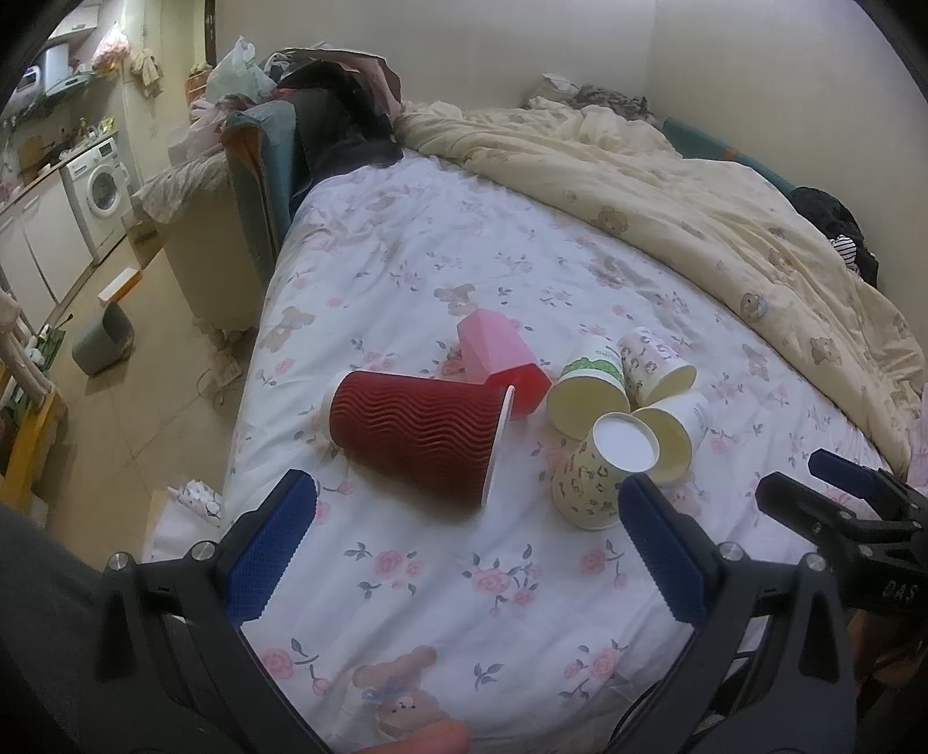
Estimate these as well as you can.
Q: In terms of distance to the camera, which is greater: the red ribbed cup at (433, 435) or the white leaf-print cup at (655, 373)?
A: The white leaf-print cup sits farther back.
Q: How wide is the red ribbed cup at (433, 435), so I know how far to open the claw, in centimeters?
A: roughly 7.1 centimeters
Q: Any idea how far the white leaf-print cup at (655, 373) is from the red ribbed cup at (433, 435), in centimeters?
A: Best guess: 21.1 centimeters.
